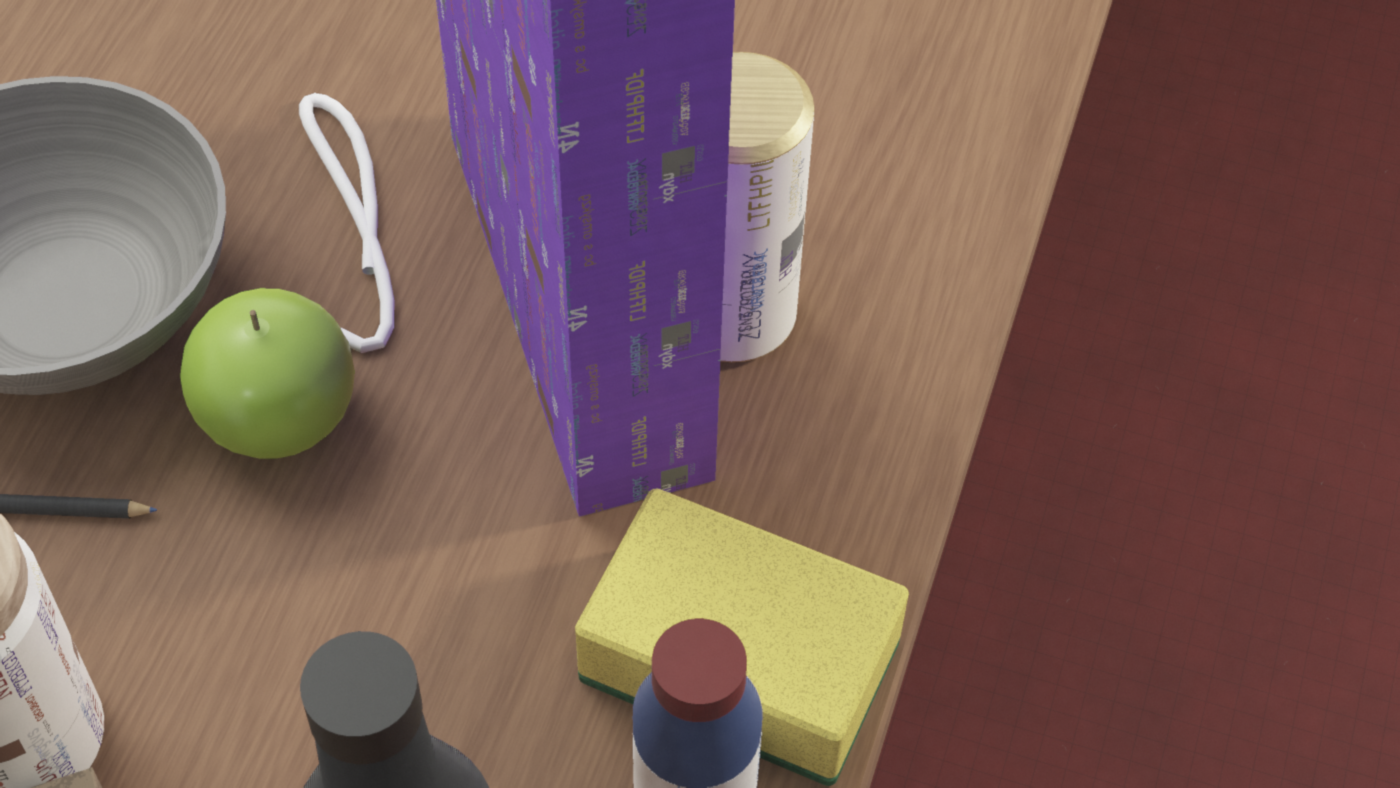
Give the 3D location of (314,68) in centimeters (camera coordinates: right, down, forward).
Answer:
(-17.1, -14.4, 100.7)

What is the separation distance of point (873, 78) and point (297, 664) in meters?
0.369

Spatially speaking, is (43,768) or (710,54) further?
(43,768)

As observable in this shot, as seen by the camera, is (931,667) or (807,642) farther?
(931,667)

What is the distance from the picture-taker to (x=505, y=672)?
844 millimetres

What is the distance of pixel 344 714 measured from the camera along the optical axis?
58.0 centimetres

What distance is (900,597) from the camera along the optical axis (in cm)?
81.7

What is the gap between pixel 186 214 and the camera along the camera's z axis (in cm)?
93.2

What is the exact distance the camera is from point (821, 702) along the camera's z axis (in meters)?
0.794

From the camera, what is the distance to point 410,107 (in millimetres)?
995

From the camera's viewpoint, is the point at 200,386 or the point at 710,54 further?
the point at 200,386

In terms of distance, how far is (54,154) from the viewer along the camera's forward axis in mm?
945

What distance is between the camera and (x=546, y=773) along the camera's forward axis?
2.695 feet

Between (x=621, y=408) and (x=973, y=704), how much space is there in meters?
0.836

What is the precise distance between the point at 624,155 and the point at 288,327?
0.667ft

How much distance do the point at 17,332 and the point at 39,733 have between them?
0.696 feet

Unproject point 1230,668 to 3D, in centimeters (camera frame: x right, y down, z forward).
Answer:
(37.9, 19.6, 162.3)

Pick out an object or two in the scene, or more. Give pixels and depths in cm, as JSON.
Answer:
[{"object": "bottle", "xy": [697, 712], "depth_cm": 70.8}]
